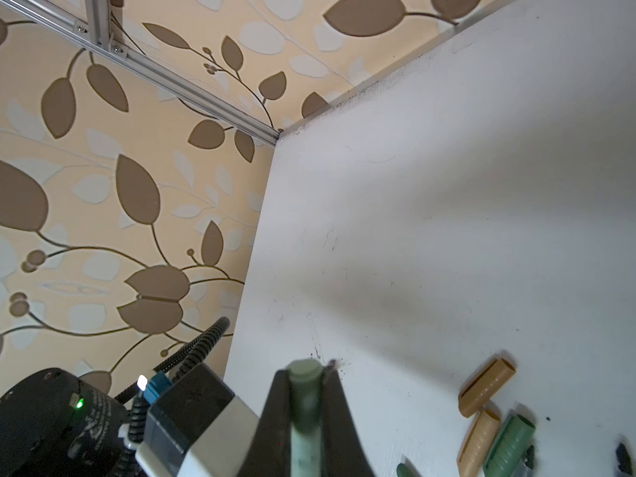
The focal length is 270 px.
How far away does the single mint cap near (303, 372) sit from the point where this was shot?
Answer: Estimated at 0.089 meters.
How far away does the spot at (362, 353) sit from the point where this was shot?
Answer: Estimated at 0.351 meters.
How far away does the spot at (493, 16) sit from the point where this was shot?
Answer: Estimated at 0.318 meters.
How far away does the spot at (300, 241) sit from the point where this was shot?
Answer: Estimated at 0.521 meters.
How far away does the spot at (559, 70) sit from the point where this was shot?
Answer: Estimated at 0.254 meters.
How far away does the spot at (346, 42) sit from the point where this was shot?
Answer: Estimated at 0.438 meters.
